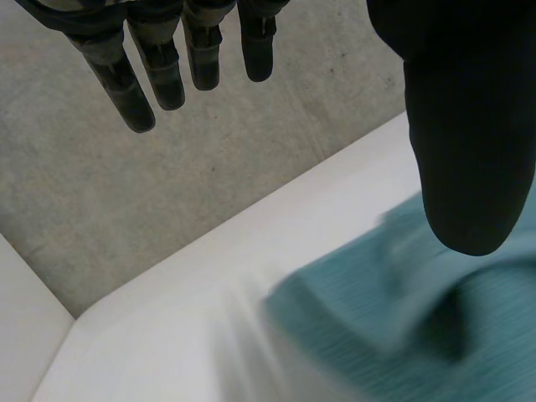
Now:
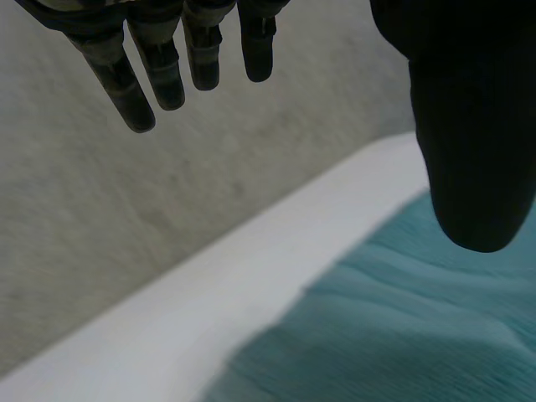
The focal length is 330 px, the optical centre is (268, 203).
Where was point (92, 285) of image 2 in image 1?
[267, 165]
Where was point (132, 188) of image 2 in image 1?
[297, 80]
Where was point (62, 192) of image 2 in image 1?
[243, 82]
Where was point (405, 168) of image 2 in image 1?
out of view
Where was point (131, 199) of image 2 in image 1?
[297, 90]
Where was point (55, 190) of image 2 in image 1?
[238, 80]
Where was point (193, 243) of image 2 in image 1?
[348, 134]
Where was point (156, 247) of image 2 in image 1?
[316, 136]
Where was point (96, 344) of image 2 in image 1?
[285, 205]
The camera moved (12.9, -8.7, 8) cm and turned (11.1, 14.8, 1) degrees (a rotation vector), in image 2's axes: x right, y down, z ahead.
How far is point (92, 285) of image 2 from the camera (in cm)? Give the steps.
Same point in image 1: (267, 165)
Lens distortion: small
Without the rotation = (267, 165) rotated by (-11.1, -14.8, -1) degrees = (180, 230)
Disparity in x = 180 − 92 = 88 px
Pixels from centre = 180 − 268 = -88 px
Depth = (focal length × move right − pixels from centre × move ahead) / disparity = (330 × 12.9 − (-88) × 8) / 88 = (4257 − (-704)) / 88 = 4961 / 88 = 56.4 cm
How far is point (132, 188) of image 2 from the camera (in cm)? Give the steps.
Same point in image 1: (297, 80)
Lens distortion: small
Without the rotation = (297, 80) rotated by (-11.1, -14.8, -1) degrees = (210, 148)
Disparity in x = 210 − 132 = 78 px
Pixels from centre = 210 − 268 = -58 px
Depth = (focal length × move right − pixels from centre × move ahead) / disparity = (330 × 12.9 − (-58) × 8) / 78 = (4257 − (-464)) / 78 = 4721 / 78 = 60.5 cm
